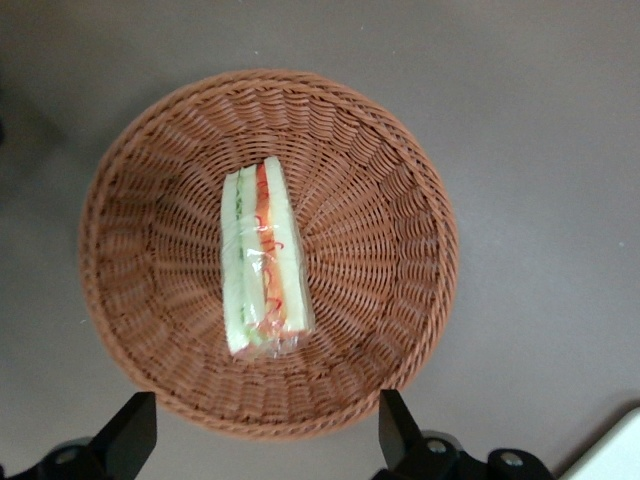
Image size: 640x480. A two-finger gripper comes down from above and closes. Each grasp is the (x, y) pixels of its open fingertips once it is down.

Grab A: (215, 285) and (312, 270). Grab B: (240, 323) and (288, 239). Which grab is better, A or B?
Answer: A

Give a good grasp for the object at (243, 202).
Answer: [[206, 262], [315, 243]]

